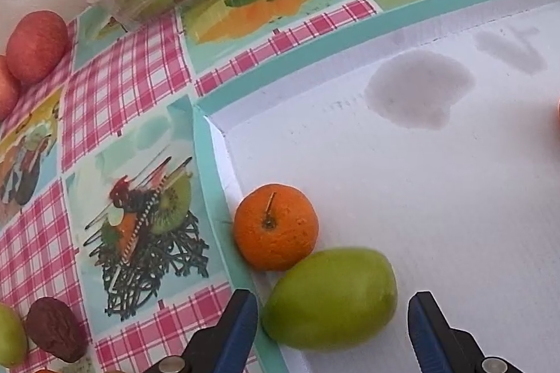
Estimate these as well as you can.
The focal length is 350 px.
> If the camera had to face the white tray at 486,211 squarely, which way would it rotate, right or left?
Right.
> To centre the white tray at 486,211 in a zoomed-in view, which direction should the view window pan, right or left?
Right.
